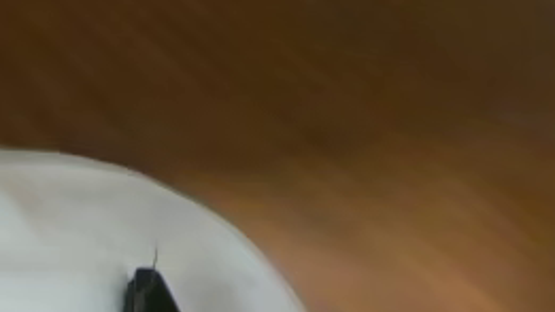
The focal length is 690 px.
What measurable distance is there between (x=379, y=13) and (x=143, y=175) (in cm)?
9.0

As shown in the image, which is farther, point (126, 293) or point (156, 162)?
point (156, 162)

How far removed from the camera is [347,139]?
221 millimetres

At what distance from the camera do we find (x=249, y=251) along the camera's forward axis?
218 millimetres

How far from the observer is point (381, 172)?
21.9cm

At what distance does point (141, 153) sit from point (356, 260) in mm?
72

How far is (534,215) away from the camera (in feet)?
0.710

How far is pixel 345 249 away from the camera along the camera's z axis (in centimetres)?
21.7

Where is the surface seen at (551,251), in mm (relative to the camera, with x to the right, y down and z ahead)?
(73, 25, 216)

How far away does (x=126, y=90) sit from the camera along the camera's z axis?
0.737 feet

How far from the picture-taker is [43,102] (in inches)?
8.88

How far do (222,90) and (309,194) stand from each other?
4.2cm

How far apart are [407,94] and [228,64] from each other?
0.055 meters

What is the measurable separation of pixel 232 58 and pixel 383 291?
0.083 metres

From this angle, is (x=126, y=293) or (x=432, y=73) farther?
(x=432, y=73)

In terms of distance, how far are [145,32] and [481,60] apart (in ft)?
0.341

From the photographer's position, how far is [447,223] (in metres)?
0.217

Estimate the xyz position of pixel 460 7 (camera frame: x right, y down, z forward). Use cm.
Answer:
(5.4, -4.6, 22.3)

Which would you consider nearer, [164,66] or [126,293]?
[126,293]

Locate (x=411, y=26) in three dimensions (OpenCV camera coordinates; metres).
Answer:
(0.040, -0.040, 0.223)

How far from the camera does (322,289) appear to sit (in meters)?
0.216
